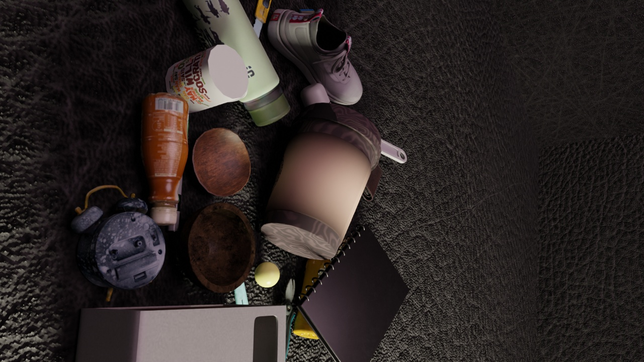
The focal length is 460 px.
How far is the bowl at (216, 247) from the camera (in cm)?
63.9
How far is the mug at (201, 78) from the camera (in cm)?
66.4
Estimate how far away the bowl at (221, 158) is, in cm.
69.2
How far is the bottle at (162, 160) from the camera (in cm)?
59.4
